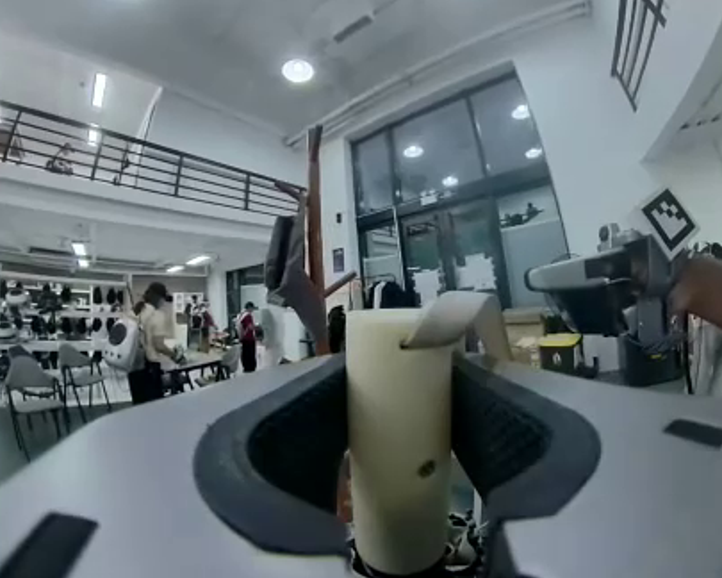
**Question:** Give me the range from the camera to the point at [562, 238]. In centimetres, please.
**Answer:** around 308.7 cm

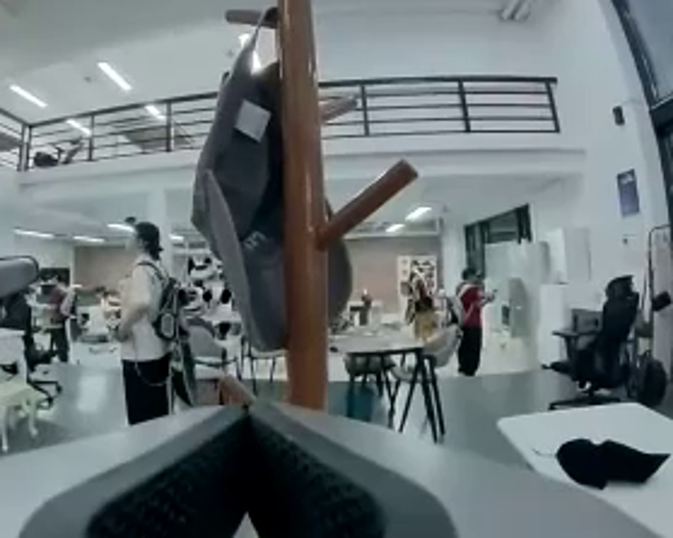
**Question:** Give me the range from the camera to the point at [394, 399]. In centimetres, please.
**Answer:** around 318.7 cm

